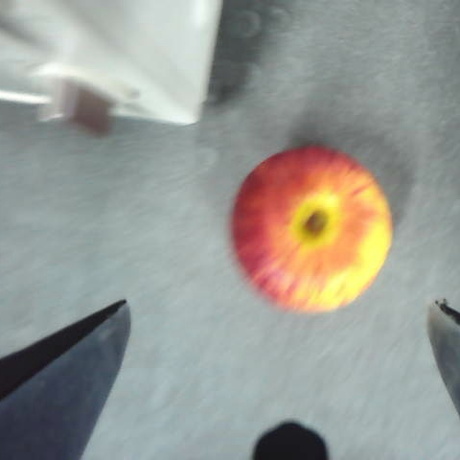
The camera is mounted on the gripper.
Fingertips: closer than 0.11 metres to the apple?
[1] Yes
[2] No
Answer: 1
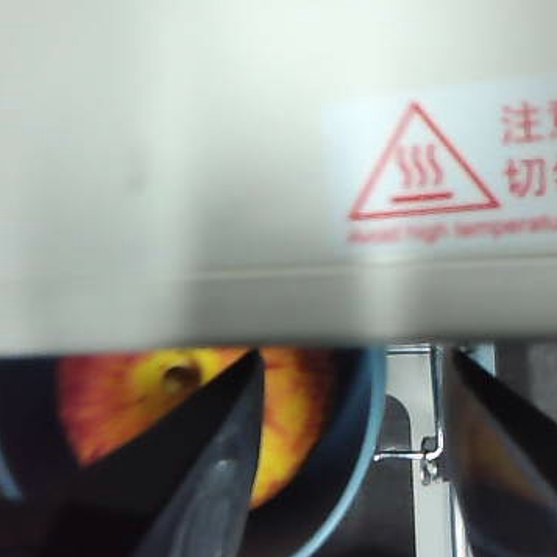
Fingertips: closer than 0.04 metres to the apple?
[1] Yes
[2] No
Answer: 2
